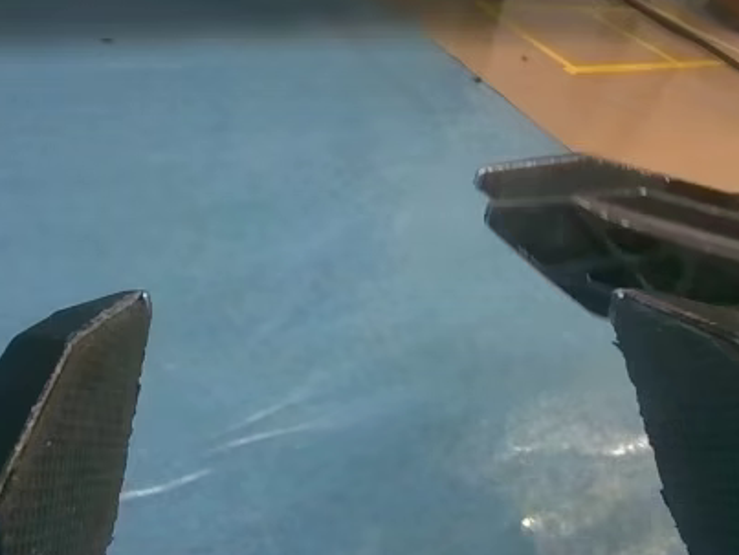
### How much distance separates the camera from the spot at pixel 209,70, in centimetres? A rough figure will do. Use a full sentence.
The spot at pixel 209,70 has a depth from the camera of 41 centimetres.

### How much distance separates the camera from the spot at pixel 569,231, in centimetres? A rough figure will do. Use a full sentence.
The spot at pixel 569,231 has a depth from the camera of 16 centimetres.

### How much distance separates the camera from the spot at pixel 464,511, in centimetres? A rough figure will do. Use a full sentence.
The spot at pixel 464,511 has a depth from the camera of 23 centimetres.

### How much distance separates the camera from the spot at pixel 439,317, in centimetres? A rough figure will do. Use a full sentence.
The spot at pixel 439,317 has a depth from the camera of 29 centimetres.

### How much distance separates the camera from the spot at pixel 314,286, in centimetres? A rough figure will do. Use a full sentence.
The spot at pixel 314,286 has a depth from the camera of 29 centimetres.

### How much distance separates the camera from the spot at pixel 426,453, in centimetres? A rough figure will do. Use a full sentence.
The spot at pixel 426,453 has a depth from the camera of 24 centimetres.

